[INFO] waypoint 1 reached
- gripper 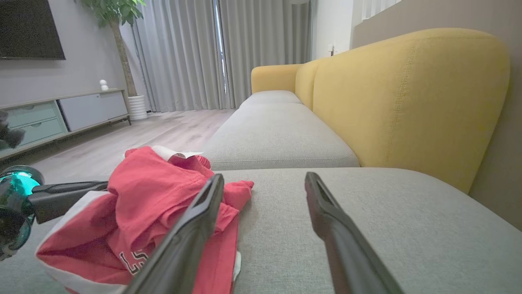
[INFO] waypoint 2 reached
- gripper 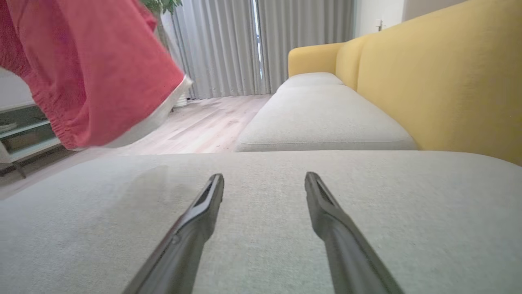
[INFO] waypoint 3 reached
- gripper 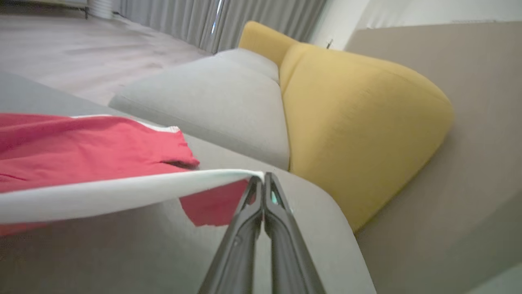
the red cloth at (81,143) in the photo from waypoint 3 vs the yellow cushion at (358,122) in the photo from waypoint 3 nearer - The red cloth
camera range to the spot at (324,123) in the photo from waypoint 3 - 1.8 ft
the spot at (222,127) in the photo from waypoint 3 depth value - 1.9 ft
